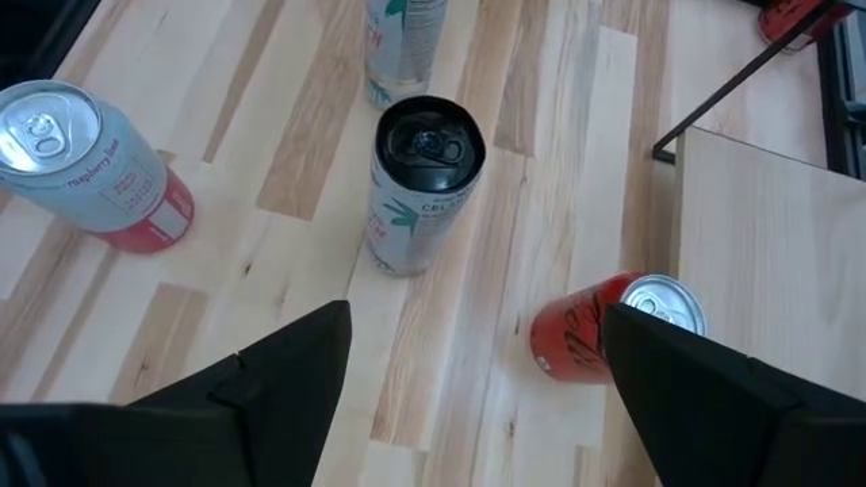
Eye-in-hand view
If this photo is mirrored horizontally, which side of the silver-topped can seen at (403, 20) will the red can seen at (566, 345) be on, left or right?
Left.

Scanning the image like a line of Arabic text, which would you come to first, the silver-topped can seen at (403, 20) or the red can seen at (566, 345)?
The red can.

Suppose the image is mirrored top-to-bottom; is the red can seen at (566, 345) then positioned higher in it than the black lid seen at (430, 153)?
Yes.

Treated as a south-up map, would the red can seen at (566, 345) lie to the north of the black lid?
Yes.

